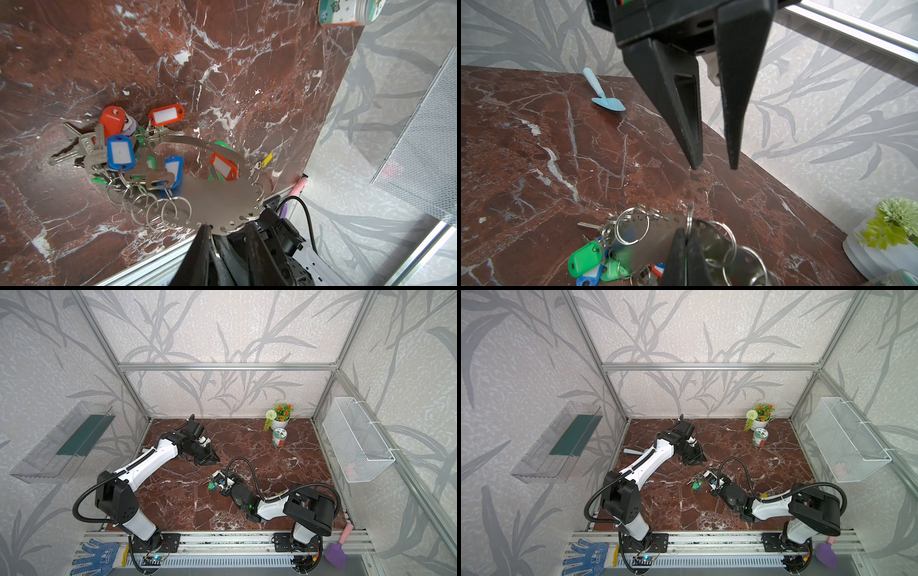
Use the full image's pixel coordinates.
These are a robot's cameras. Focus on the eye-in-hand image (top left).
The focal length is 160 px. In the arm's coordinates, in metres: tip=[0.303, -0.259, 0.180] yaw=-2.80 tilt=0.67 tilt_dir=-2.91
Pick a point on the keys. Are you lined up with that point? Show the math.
Keys: pixel (265, 160)
Spot straight below the gripper: (145, 129)
Offset right in the image ≈ 0.264 m
Offset up in the image ≈ -0.166 m
Image right, in the arm's axes = (cos(yaw), sin(yaw)) = (cos(-2.80), sin(-2.80)) = (-0.942, -0.335)
Image up, in the arm's axes = (-sin(yaw), cos(yaw)) = (0.335, -0.942)
Move = offset right × image right + offset up × image up = 0.264 × (-0.942, -0.335) + (-0.166) × (0.335, -0.942) = (-0.304, 0.068) m
New position = tip + move = (0.303, -0.259) + (-0.304, 0.068) = (-0.001, -0.191) m
Distance to move = √((-0.304)² + 0.068²) = 0.312 m
Lined up (within 0.02 m)? 0.312 ≥ 0.02, so no
